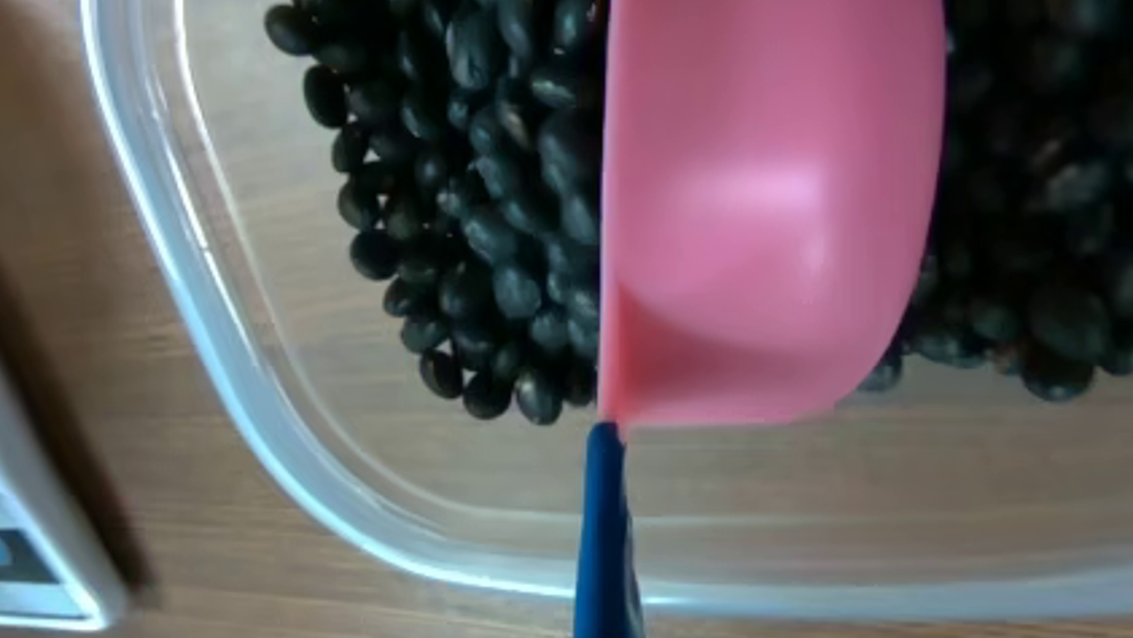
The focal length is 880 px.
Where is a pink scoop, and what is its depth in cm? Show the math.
Pixel: (776, 49)
Edges: (607, 156), (938, 161)
Size in pixels = √((938 − 607)² + (161 − 156)²) = 331 px
Physical size ≈ 3.7 cm
Depth = focal length × physical size ÷ size in pixels = 880 × 3.7 ÷ 331 = 9.8 cm
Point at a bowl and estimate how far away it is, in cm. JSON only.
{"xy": [956, 502], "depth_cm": 17.8}
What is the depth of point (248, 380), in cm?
24.0
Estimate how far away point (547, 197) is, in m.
0.121
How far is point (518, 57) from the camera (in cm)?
11.5
